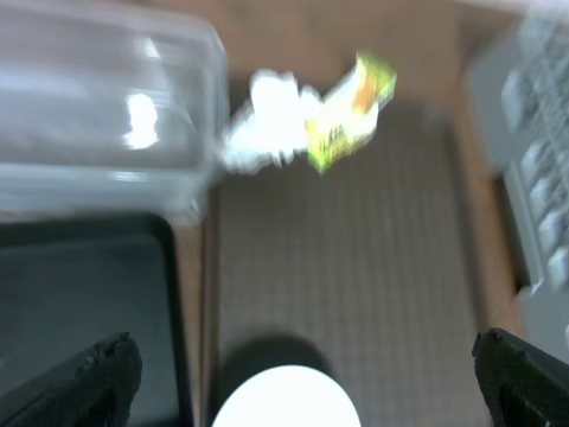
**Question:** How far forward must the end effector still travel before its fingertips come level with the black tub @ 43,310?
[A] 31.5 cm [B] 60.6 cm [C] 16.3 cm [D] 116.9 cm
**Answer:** [C]

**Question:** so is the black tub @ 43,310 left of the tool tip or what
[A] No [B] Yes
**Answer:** [B]

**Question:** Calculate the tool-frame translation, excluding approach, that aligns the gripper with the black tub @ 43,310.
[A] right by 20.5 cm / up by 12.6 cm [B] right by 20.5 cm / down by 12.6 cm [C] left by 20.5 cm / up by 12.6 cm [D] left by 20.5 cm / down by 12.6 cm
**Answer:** [D]

